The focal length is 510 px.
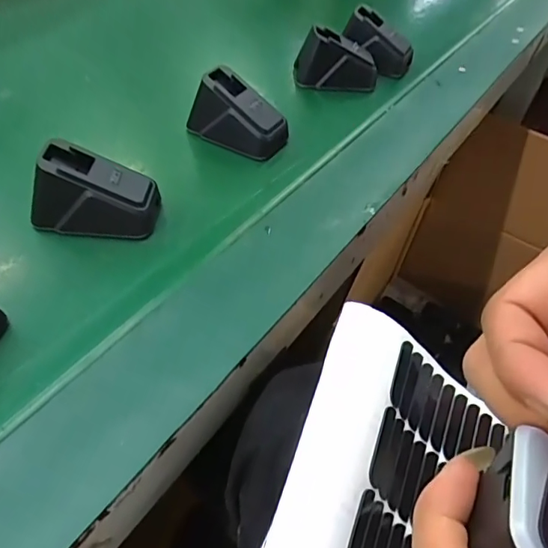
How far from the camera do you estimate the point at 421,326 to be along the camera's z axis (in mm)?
983

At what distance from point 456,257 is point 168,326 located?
73.7 cm

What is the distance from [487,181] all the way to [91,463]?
71.7cm

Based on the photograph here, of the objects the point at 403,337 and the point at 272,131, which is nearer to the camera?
the point at 403,337

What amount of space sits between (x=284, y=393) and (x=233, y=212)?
11.6cm

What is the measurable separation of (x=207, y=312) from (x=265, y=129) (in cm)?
15.0

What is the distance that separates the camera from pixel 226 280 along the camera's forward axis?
0.28 metres

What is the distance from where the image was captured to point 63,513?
0.19 meters

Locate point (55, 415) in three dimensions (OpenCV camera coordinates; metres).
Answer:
(-0.091, 0.059, 0.210)

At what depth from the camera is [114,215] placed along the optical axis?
288mm

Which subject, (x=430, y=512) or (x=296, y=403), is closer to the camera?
(x=430, y=512)

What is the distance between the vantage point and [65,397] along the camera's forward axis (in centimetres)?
21.6

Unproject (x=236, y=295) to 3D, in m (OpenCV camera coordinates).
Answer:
(-0.020, 0.012, 0.276)

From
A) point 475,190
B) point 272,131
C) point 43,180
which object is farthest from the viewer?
point 475,190

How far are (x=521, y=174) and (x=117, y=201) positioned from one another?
657mm

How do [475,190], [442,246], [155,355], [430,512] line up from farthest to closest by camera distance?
1. [442,246]
2. [475,190]
3. [155,355]
4. [430,512]

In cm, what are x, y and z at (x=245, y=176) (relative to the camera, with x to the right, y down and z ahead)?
(-1.9, -6.6, 34.4)

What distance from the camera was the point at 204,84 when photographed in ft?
1.15

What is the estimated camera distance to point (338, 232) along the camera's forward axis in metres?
0.31

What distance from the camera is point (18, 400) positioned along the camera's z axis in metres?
0.23

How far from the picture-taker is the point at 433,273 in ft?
3.06

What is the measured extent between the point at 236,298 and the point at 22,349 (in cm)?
10.8

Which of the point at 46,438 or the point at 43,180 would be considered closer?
the point at 46,438
